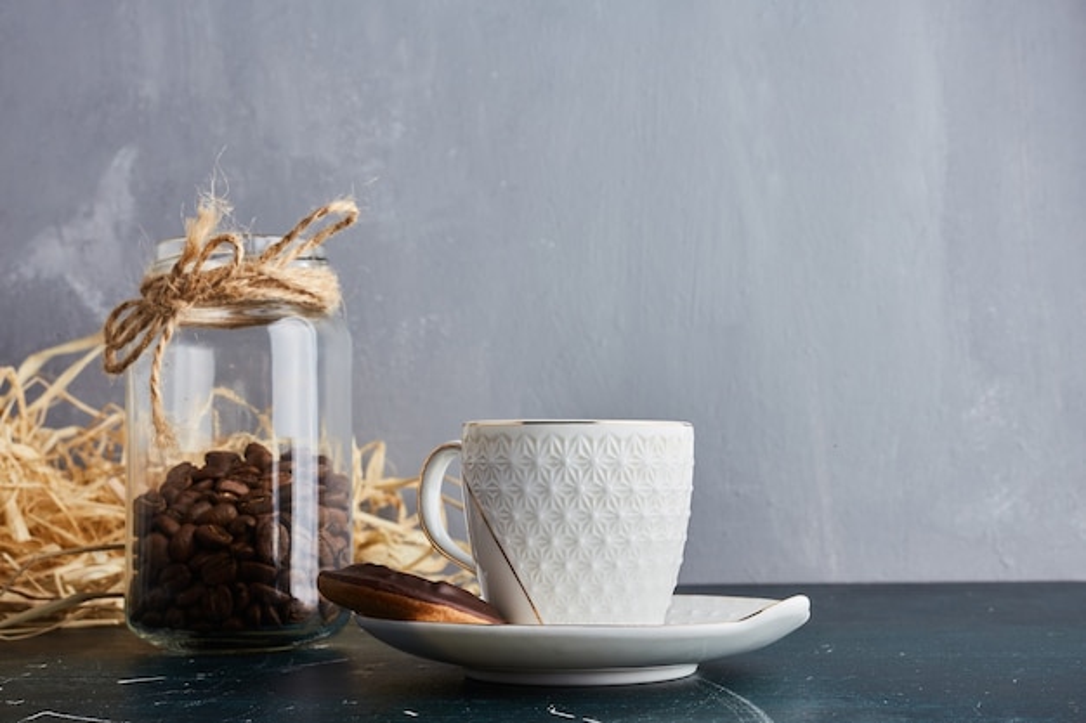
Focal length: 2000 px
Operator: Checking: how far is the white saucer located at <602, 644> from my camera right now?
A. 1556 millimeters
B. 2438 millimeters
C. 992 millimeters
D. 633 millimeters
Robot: D. 633 millimeters
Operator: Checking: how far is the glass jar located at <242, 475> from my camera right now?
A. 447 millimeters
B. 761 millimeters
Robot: B. 761 millimeters
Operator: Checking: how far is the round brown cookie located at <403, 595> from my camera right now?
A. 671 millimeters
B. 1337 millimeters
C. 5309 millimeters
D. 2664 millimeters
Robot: A. 671 millimeters
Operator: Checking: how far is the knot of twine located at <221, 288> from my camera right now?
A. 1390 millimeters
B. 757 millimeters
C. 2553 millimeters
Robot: B. 757 millimeters
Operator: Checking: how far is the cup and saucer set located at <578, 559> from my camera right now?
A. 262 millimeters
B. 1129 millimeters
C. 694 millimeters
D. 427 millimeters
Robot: C. 694 millimeters
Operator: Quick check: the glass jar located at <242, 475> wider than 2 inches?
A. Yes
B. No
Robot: A. Yes
